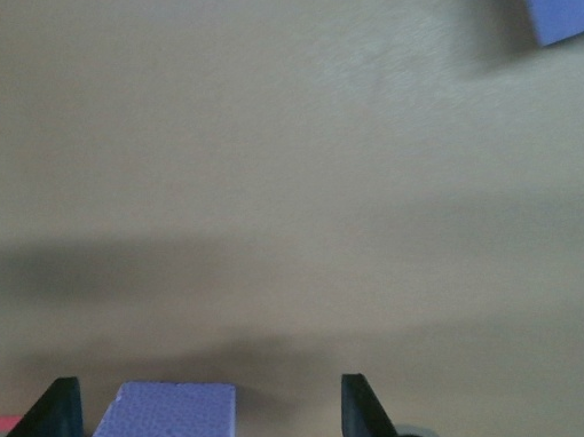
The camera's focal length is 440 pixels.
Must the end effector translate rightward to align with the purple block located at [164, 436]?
Nope
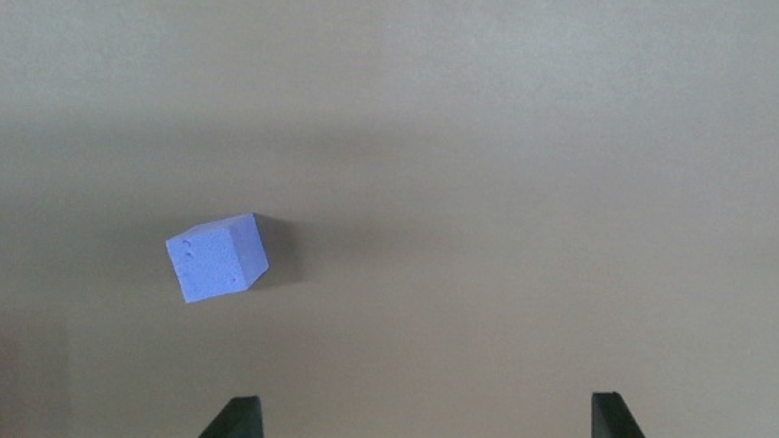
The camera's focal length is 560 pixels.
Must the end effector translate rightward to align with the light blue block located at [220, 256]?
Nope
